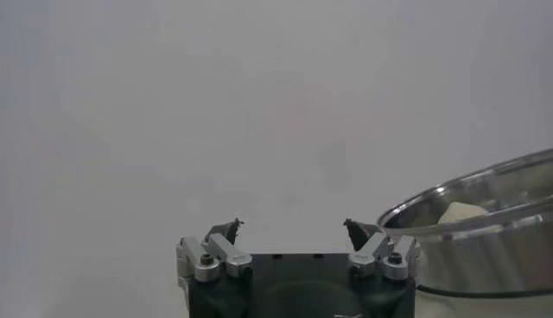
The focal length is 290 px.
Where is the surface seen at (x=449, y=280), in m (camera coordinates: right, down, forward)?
(0.175, 0.122, 0.286)

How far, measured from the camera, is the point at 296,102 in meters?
0.640

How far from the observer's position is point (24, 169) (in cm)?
57.6

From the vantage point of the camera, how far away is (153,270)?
588 millimetres

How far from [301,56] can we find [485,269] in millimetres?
534

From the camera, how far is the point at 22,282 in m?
0.569

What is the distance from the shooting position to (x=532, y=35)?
716 millimetres

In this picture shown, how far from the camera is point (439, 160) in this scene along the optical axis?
66.4 cm

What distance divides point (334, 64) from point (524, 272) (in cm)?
53.0

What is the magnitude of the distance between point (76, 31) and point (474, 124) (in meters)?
0.923

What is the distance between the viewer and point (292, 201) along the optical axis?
24.51 inches

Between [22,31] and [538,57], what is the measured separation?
119.3cm

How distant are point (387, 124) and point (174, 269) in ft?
1.875

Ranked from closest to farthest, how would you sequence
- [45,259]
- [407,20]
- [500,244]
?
[500,244] → [45,259] → [407,20]

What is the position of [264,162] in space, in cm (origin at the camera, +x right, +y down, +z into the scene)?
(-2.9, 0.4, 62.3)

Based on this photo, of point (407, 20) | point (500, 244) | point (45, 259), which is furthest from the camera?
point (407, 20)

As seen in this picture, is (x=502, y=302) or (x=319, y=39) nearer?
(x=502, y=302)

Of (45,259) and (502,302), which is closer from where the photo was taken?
(502,302)

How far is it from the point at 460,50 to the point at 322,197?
0.502m

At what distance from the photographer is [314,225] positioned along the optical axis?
2.046 feet

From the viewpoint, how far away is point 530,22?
719 mm

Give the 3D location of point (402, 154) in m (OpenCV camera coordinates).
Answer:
(0.288, -0.014, 0.658)
